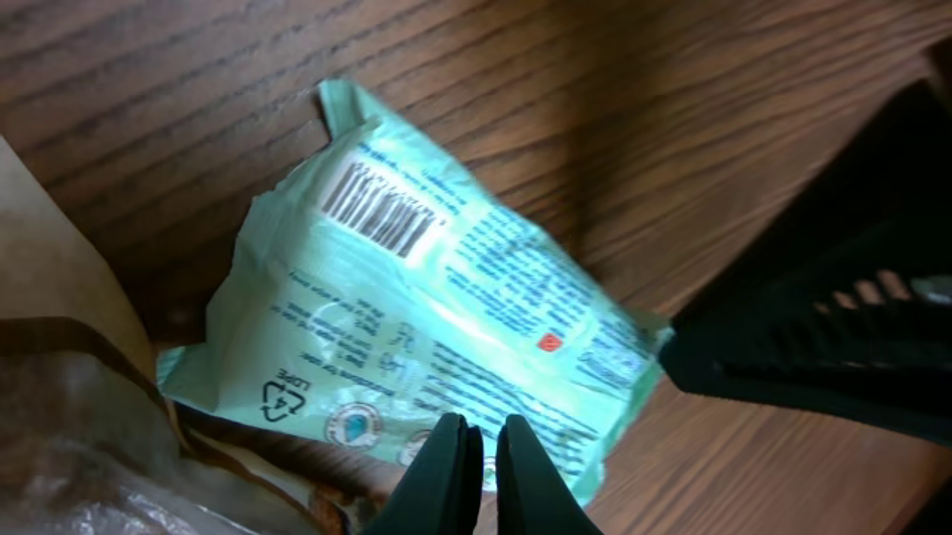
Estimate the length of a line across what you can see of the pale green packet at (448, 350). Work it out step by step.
Actual span ≈ 12.1 cm
Edges: (242, 229), (612, 446)
Span in pixels = √((612 - 242)² + (446 - 229)²) = 429 px
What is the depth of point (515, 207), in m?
0.151
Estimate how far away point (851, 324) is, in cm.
9.7
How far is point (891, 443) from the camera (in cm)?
30.6
